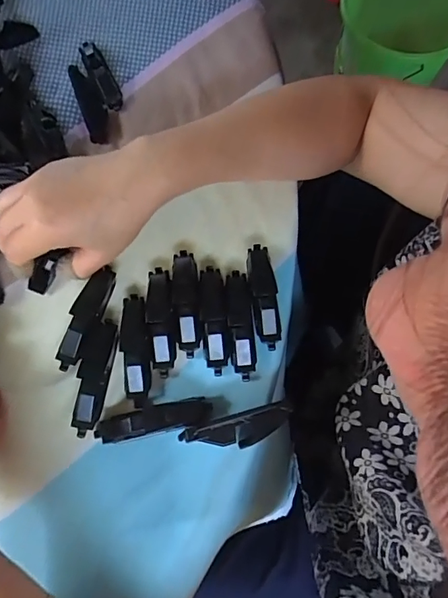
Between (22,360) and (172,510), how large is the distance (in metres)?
0.152

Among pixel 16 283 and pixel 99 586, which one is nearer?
pixel 99 586

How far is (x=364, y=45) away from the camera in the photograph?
3.451 feet

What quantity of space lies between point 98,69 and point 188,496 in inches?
14.10

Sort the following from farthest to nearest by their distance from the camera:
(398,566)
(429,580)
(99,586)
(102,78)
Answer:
(102,78) > (99,586) > (398,566) > (429,580)

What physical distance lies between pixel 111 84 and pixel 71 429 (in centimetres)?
28.9

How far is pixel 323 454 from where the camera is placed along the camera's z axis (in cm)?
46.4

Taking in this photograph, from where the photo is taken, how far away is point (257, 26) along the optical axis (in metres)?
0.425

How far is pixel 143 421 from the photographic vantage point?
320 millimetres

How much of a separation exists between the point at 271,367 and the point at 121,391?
0.112 metres

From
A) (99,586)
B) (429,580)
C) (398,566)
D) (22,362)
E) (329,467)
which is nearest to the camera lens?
(429,580)

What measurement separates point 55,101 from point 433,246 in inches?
13.84

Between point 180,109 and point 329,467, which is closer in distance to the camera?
point 180,109

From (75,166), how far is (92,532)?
0.807 feet

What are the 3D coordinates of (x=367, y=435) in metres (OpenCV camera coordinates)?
(0.104, 0.098, 0.335)

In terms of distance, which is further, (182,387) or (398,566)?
(182,387)

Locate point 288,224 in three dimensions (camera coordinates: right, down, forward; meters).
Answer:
(0.053, -0.061, 0.372)

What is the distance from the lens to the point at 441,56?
3.535ft

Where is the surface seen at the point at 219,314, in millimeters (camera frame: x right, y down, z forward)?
(-3, 11, 338)

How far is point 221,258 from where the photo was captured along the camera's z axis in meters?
0.372

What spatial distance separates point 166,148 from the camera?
313 millimetres

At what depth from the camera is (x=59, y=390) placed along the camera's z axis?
339mm

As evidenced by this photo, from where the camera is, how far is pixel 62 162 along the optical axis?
318mm
